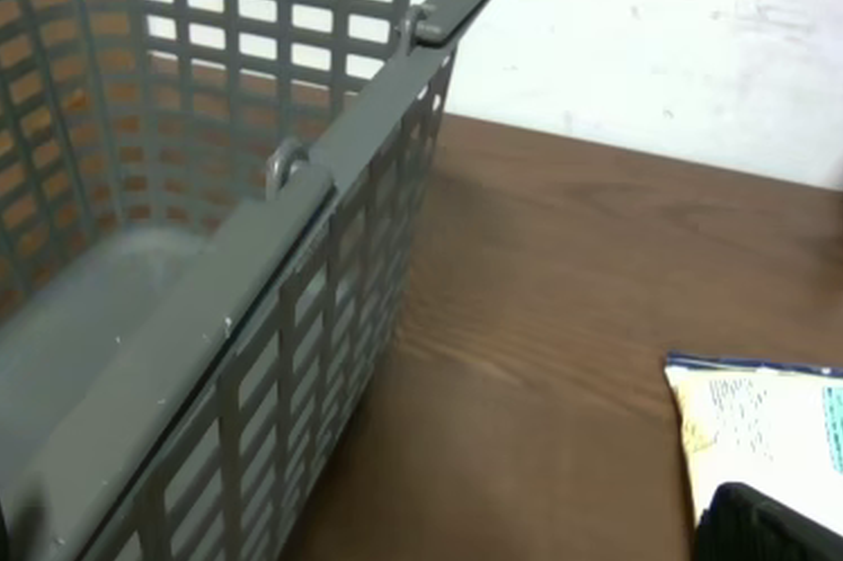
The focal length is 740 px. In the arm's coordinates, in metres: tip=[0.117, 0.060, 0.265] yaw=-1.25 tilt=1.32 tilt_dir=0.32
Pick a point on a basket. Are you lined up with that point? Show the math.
Basket: at (30, 118)
Spot straight below the gripper: below the image
Offset right in the image ≈ -0.195 m
Offset up in the image ≈ 0.362 m
Image right, in the arm's axes = (cos(yaw), sin(yaw)) = (cos(-1.25), sin(-1.25)) = (0.315, -0.949)
Image up, in the arm's axes = (-sin(yaw), cos(yaw)) = (0.949, 0.315)
Move = offset right × image right + offset up × image up = -0.195 × (0.315, -0.949) + 0.362 × (0.949, 0.315) = (0.282, 0.299) m
Target = tip + move = (0.117, 0.060) + (0.282, 0.299) = (0.399, 0.359) m
Length of the move = √(0.282² + 0.299²) = 0.411 m
Lined up (within 0.02 m)? 0.411 ≥ 0.02, so no
